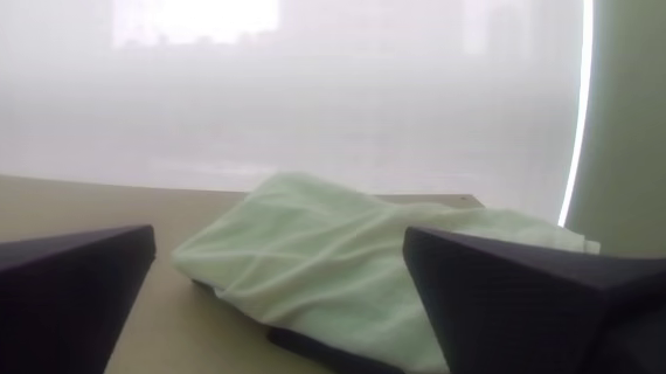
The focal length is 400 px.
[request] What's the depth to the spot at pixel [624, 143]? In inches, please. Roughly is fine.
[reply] ~24 inches
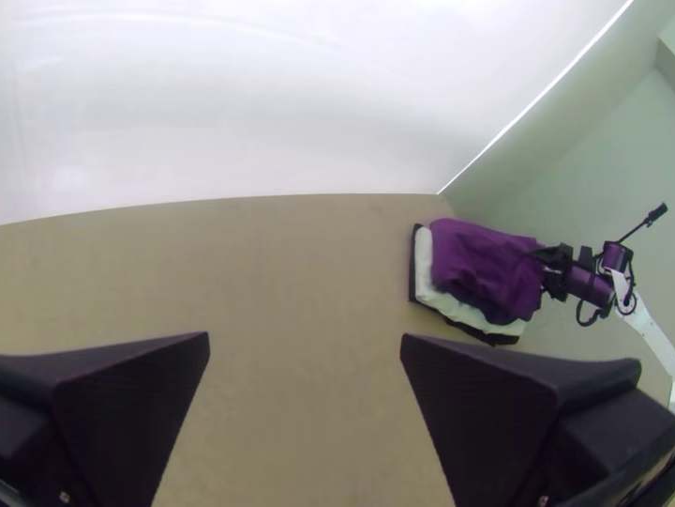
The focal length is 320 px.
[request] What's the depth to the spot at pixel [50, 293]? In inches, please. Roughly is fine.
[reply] ~10 inches
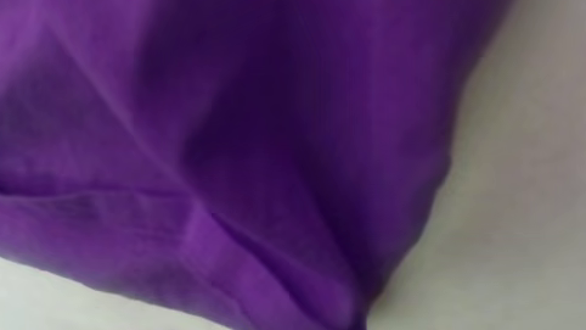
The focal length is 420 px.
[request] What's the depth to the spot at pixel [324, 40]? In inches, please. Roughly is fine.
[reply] ~4 inches
